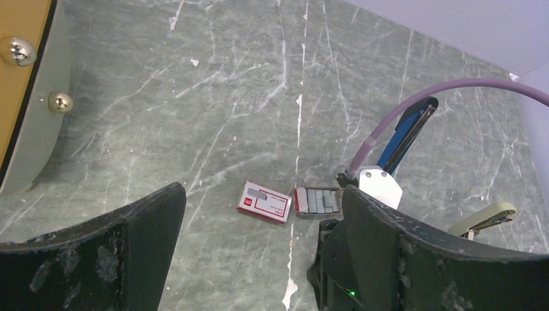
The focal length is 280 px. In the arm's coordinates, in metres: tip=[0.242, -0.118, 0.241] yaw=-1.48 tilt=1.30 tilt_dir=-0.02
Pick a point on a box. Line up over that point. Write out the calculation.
Box: at (265, 203)
Going straight down, the gripper lands at: (201, 237)
Gap right in the picture ≈ 0.078 m
Gap up in the picture ≈ 0.046 m
Picture right, in the arm's axes = (cos(yaw), sin(yaw)) = (cos(-1.48), sin(-1.48)) = (0.091, -0.996)
Picture up, in the arm's axes = (-sin(yaw), cos(yaw)) = (0.996, 0.091)
Move = gap right * picture right + gap up * picture up = 0.078 * (0.091, -0.996) + 0.046 * (0.996, 0.091) = (0.053, -0.074) m
Target = tip + move = (0.242, -0.118) + (0.053, -0.074) = (0.295, -0.192) m
Distance to move = sqrt(0.053^2 + (-0.074)^2) = 0.091 m
Lined up already (within 0.02 m)? 0.091 >= 0.02, so no
